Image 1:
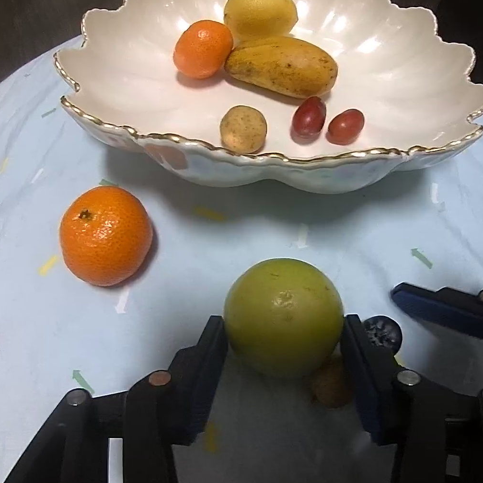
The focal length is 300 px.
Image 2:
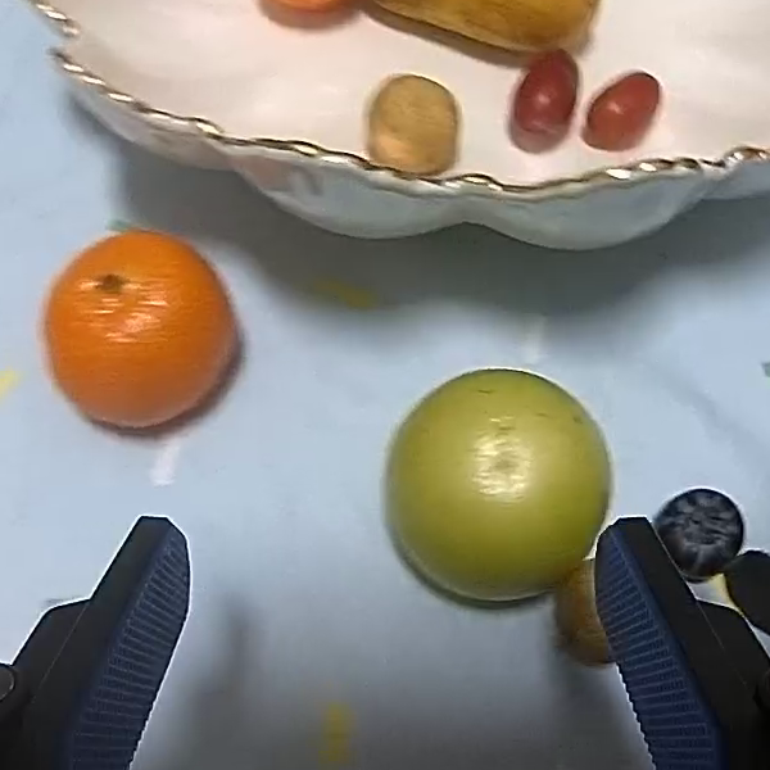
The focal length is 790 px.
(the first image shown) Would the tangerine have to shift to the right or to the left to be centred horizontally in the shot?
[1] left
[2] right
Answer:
2
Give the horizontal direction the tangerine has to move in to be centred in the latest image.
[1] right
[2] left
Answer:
1
